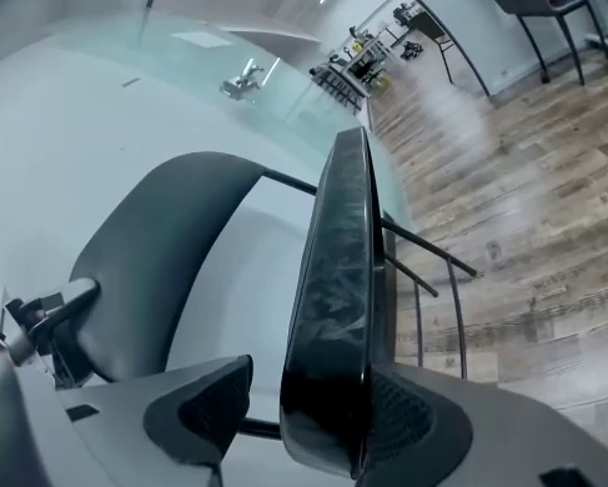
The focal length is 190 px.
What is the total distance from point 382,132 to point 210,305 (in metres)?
2.311

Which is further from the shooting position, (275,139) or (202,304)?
(275,139)

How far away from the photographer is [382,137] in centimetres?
184.7

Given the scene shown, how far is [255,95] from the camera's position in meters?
0.620

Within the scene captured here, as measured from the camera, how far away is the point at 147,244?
9.06 inches

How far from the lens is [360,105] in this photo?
3.038 m

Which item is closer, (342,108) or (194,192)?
(194,192)

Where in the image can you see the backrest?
[155,264]

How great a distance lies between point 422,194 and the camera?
1.005 metres

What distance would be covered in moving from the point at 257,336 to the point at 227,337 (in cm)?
7.3

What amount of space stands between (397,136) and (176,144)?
180.7cm

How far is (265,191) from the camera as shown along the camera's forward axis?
0.608m

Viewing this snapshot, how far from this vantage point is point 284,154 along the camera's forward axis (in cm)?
74.8

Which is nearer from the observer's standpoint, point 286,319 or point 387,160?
point 286,319

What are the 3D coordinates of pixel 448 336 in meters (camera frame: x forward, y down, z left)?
(0.525, 0.319, -0.523)

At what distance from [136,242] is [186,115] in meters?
0.581

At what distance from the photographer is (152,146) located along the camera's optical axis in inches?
17.40

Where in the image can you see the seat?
(336, 302)

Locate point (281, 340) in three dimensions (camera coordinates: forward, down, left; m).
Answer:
(0.438, 0.244, 0.058)
